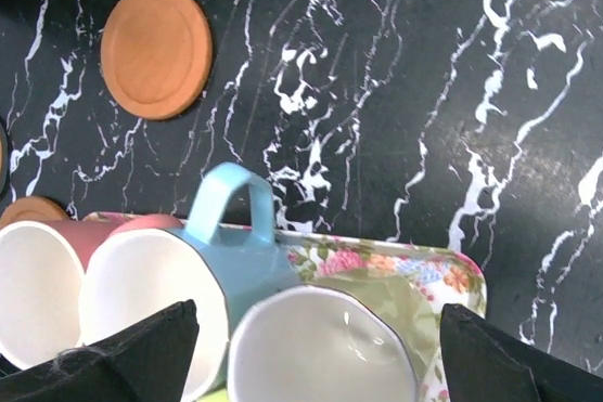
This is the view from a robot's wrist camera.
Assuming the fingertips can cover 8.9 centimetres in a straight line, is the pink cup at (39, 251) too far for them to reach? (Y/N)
Y
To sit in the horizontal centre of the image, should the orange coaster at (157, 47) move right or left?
right
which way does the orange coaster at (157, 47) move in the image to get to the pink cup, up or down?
down
